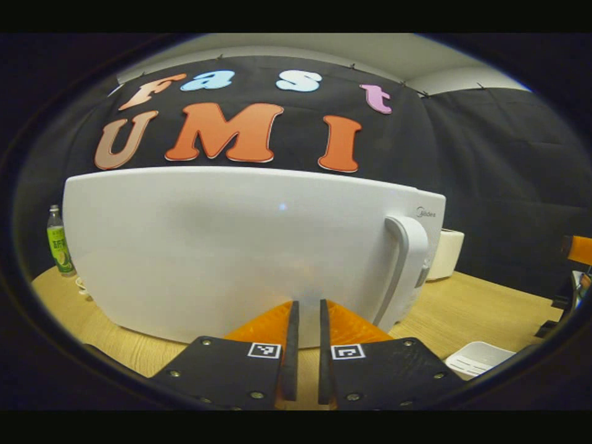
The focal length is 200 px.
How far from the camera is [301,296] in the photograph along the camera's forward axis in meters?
0.142

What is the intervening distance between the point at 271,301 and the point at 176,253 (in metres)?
0.082

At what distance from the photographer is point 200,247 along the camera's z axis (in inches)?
4.81

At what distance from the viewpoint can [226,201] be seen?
12.1cm

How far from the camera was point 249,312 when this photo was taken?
14.0 centimetres

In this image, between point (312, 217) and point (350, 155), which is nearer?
point (312, 217)

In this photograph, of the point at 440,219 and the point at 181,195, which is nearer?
the point at 181,195

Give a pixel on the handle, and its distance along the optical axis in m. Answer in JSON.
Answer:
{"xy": [406, 264], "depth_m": 0.122}

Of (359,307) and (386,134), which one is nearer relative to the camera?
(359,307)

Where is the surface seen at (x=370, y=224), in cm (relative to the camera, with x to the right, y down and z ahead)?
(5.5, 0.2, 13.6)

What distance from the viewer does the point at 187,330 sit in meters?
0.136

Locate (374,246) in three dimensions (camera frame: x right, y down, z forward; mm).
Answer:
(60, 21, 140)

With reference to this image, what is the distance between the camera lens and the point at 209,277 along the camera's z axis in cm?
12.6

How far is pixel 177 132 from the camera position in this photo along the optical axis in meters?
0.531

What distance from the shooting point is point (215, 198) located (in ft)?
0.390

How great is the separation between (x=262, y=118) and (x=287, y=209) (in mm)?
598

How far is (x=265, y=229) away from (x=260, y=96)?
0.683 meters

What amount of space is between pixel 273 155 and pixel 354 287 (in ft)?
1.782
